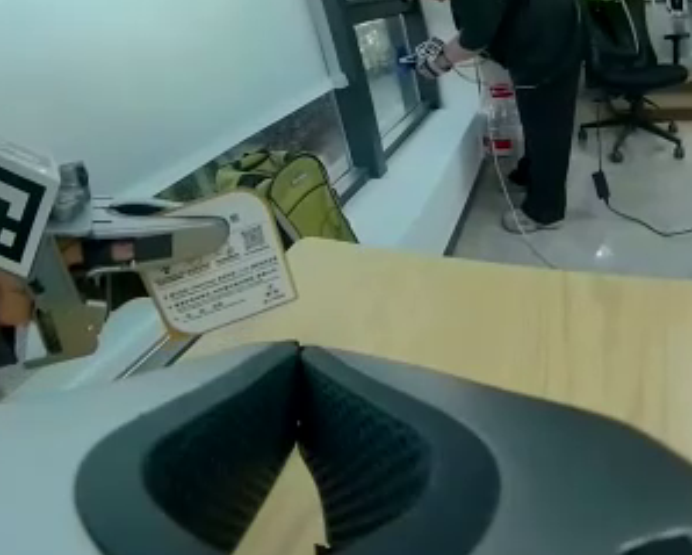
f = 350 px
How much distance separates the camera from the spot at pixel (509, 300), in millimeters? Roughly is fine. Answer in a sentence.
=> The depth of the spot at pixel (509, 300) is 335mm.
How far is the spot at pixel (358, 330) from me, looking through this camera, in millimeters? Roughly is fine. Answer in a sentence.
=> Measured from the camera, the spot at pixel (358, 330) is 358mm away.
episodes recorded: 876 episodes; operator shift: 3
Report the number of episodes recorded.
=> 876 episodes
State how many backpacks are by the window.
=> There is one backpack by the window.
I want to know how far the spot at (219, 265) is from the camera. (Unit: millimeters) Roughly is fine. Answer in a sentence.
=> The spot at (219, 265) appears at a camera distance of 272mm.
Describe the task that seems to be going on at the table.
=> A gripper on the left seems to be holding or moving a printed card with rounded corners over the table.
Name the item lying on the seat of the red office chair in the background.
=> The office chair in the background is black, not red, and nothing can be clearly seen lying on its seat.
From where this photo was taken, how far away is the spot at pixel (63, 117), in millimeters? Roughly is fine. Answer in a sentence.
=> The spot at pixel (63, 117) appears at a camera distance of 491mm.
